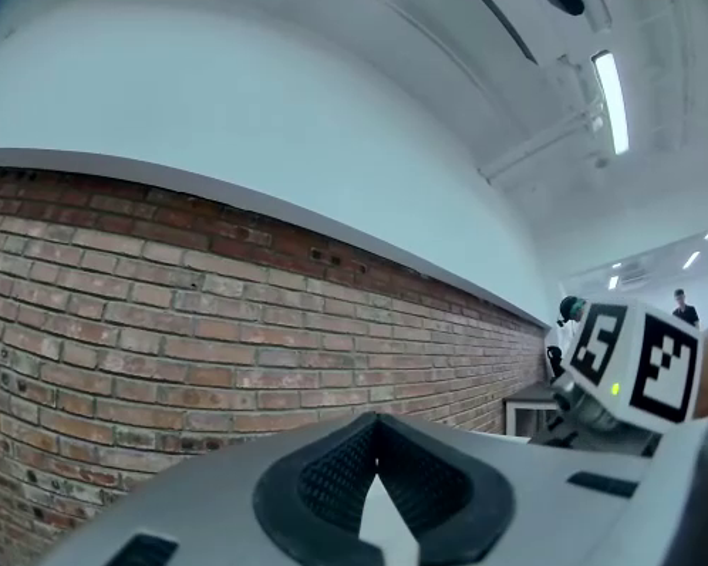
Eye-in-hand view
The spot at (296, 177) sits 0.653 metres from the camera.
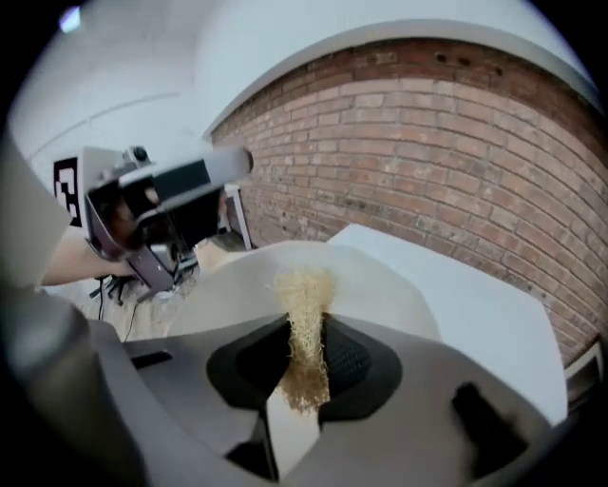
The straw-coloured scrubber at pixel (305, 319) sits 0.093 metres from the camera.
